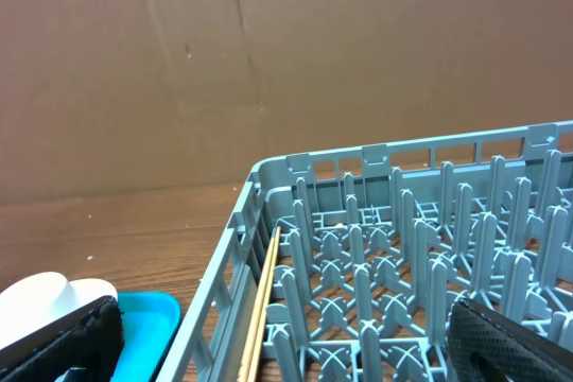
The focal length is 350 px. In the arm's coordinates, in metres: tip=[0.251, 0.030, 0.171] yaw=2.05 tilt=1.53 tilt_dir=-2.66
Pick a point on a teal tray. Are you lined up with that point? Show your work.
Teal tray: at (152, 317)
Where the gripper would land if it went straight down: below the picture
Error right in the picture ≈ -0.176 m
Error up in the picture ≈ 0.197 m
Picture right, in the arm's axes = (cos(yaw), sin(yaw)) = (cos(2.05), sin(2.05)) = (-0.461, 0.887)
Picture up, in the arm's axes = (-sin(yaw), cos(yaw)) = (-0.887, -0.461)
Move = error right × picture right + error up × picture up = -0.176 × (-0.461, 0.887) + 0.197 × (-0.887, -0.461) = (-0.094, -0.247) m
New position = tip + move = (0.251, 0.030) + (-0.094, -0.247) = (0.157, -0.217) m
Length of the move = √((-0.094)² + (-0.247)²) = 0.264 m
Lined up (within 0.02 m)? 0.264 ≥ 0.02, so no
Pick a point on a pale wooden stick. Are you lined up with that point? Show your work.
Pale wooden stick: at (270, 260)
Where the gripper would land if it went straight down: below the picture
Error right in the picture ≈ -0.043 m
Error up in the picture ≈ 0.226 m
Picture right, in the arm's axes = (cos(yaw), sin(yaw)) = (cos(2.05), sin(2.05)) = (-0.461, 0.887)
Picture up, in the arm's axes = (-sin(yaw), cos(yaw)) = (-0.887, -0.461)
Move = error right × picture right + error up × picture up = -0.043 × (-0.461, 0.887) + 0.226 × (-0.887, -0.461) = (-0.181, -0.142) m
New position = tip + move = (0.251, 0.030) + (-0.181, -0.142) = (0.070, -0.112) m
Length of the move = √((-0.181)² + (-0.142)²) = 0.230 m
Lined up (within 0.02 m)? 0.230 ≥ 0.02, so no
